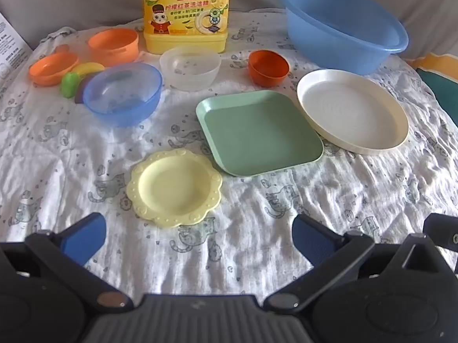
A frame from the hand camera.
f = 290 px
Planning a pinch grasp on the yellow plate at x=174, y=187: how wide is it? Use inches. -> 3.9
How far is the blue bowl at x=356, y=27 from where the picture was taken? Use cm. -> 55.3
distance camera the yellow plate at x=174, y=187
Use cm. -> 30.5
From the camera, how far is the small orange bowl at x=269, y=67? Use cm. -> 44.9
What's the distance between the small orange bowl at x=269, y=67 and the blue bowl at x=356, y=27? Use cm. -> 30.3
